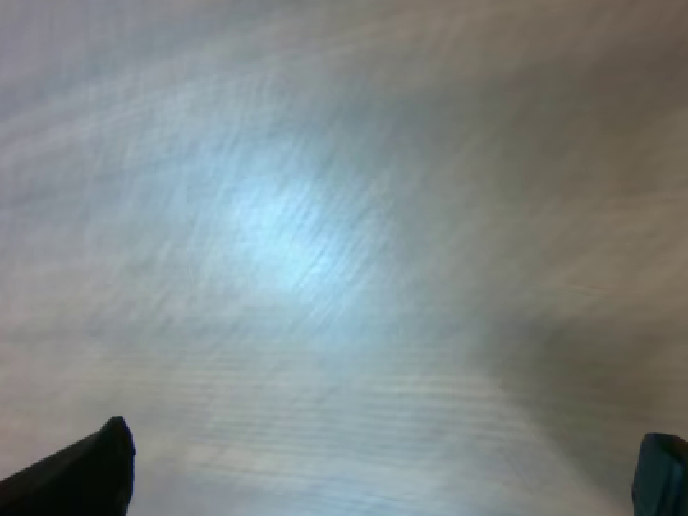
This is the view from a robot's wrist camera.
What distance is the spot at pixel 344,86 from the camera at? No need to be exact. Approximately 15 cm
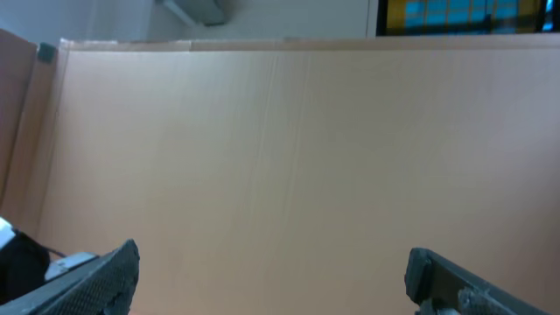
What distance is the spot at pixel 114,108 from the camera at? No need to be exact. Approximately 89 cm
